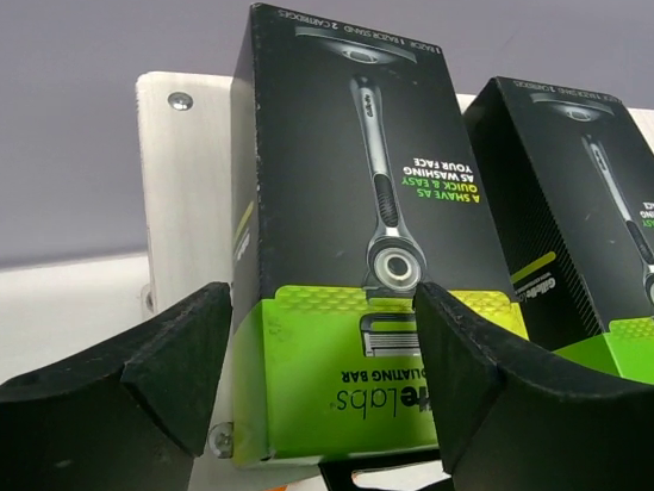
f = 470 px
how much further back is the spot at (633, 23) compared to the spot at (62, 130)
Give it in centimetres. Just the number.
5.8

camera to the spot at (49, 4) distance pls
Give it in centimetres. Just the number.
25.5

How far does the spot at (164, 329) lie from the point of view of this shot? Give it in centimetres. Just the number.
10.1

